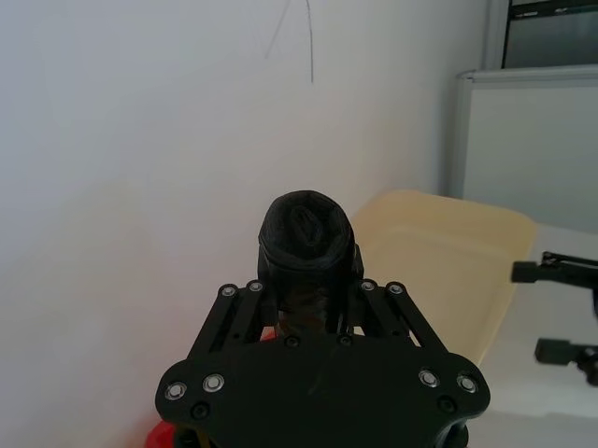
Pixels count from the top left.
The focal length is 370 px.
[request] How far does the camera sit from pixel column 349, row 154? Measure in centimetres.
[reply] 55.1 cm
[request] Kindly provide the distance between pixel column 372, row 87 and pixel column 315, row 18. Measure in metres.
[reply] 0.168 m
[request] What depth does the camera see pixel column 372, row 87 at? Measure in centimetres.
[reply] 54.8 cm
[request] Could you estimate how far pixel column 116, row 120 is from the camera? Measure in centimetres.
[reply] 27.3 cm
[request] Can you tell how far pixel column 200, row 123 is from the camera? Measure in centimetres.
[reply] 33.2 cm
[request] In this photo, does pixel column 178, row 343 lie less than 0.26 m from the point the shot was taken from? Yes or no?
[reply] no
